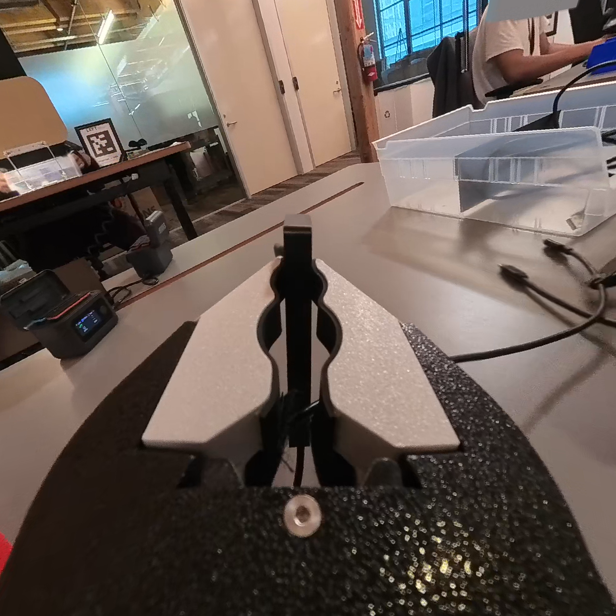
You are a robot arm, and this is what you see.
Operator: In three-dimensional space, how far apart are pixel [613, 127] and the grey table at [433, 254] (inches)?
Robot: It comes to 11.3 in.
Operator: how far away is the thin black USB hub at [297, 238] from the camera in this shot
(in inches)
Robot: Close to 4.6 in.
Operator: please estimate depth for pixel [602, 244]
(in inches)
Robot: 11.8 in.
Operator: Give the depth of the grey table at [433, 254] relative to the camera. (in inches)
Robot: That's 14.2 in.
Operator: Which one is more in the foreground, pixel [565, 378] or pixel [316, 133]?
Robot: Pixel [565, 378] is closest.
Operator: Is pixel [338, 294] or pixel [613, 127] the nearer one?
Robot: Pixel [338, 294] is closest.
